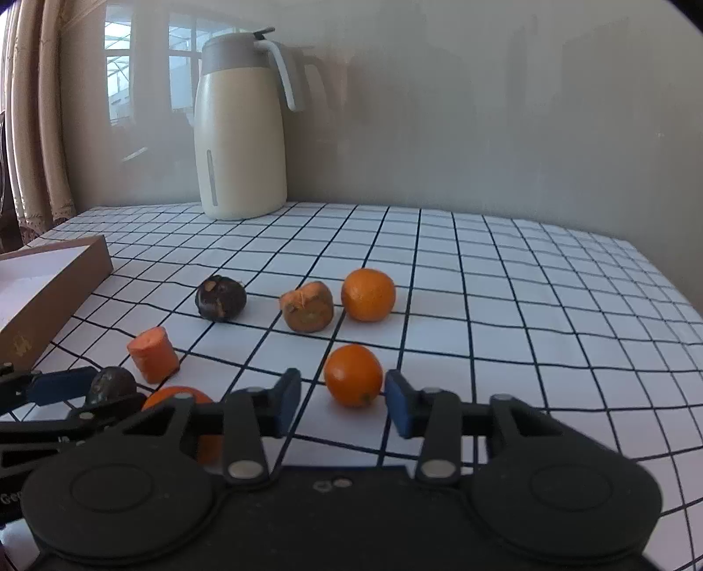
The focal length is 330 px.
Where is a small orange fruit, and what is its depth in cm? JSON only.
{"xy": [352, 369], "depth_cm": 16.3}
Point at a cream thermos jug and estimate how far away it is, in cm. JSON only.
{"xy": [240, 151], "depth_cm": 38.4}
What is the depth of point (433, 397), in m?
0.09
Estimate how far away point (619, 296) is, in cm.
25.6
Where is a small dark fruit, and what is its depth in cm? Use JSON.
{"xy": [220, 298], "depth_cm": 22.8}
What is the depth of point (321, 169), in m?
0.48
